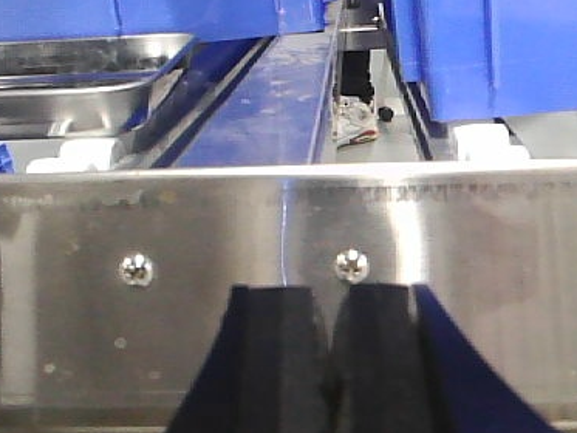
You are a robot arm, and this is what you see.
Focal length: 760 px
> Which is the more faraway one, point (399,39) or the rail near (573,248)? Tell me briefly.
Point (399,39) sits farther back.
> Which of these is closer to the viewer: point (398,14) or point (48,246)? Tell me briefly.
Looks like point (48,246).
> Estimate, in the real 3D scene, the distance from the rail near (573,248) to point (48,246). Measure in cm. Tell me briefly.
14.7 cm
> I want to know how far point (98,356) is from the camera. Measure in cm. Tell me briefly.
Estimated at 22.9 cm.
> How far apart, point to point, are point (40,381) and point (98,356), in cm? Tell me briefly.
Straight line: 1.8 cm.
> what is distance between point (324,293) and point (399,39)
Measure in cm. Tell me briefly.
About 16.1 cm apart.
